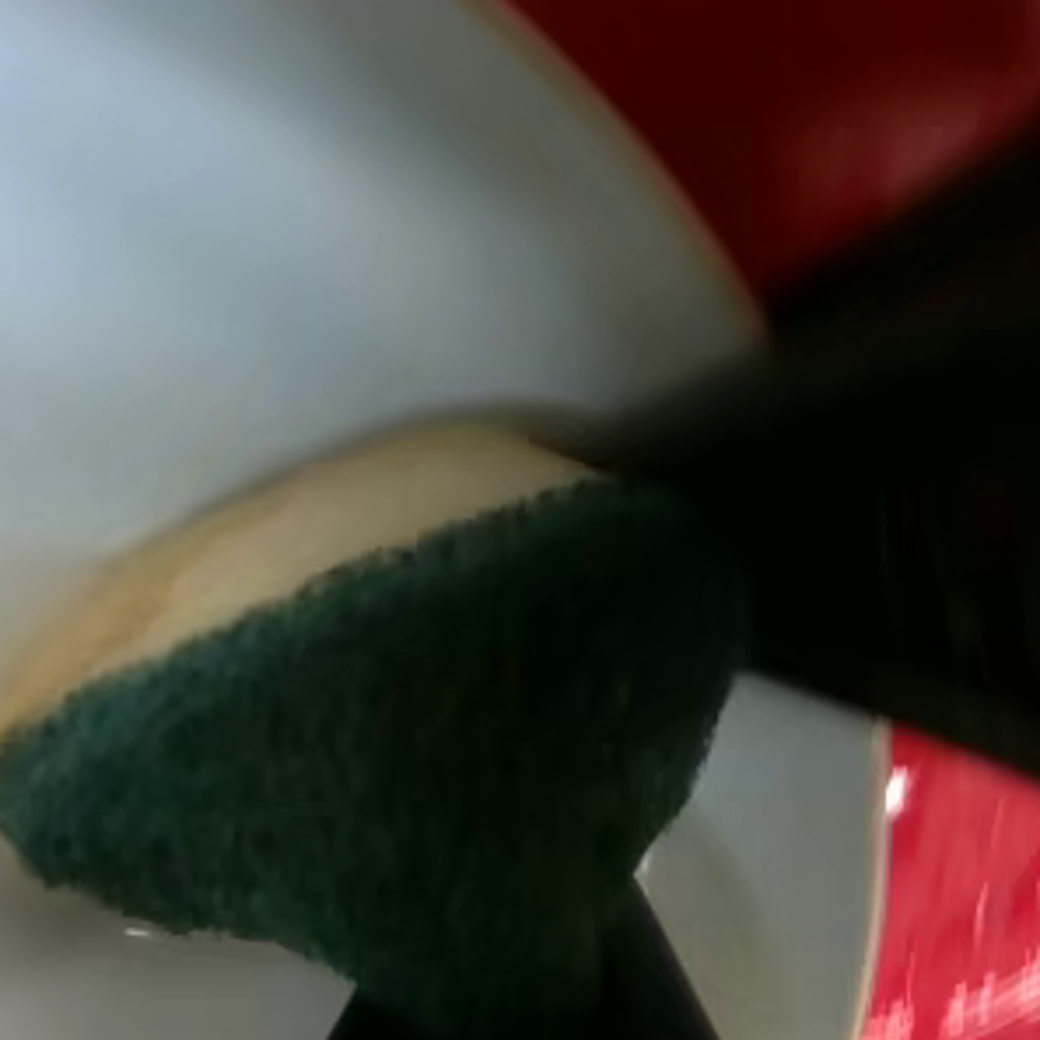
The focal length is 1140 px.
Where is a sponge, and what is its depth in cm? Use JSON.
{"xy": [344, 740], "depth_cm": 7.1}
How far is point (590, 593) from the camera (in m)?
0.073
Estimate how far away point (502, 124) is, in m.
0.076
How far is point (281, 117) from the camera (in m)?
0.068
